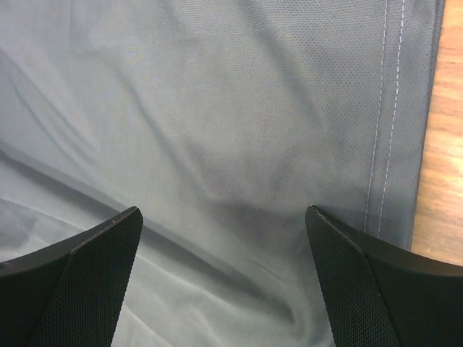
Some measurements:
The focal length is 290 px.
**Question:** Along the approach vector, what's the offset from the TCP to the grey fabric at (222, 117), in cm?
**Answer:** I'd say 5.4 cm.

